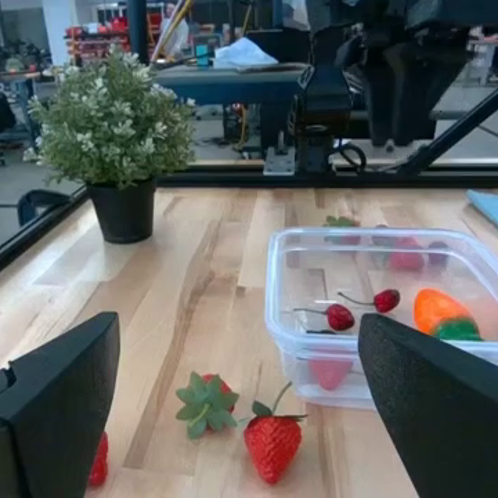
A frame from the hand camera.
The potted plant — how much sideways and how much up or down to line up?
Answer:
left by 99 mm, up by 28 mm
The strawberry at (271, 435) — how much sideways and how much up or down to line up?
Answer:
right by 30 mm, down by 129 mm
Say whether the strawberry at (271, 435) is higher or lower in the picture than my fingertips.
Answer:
lower
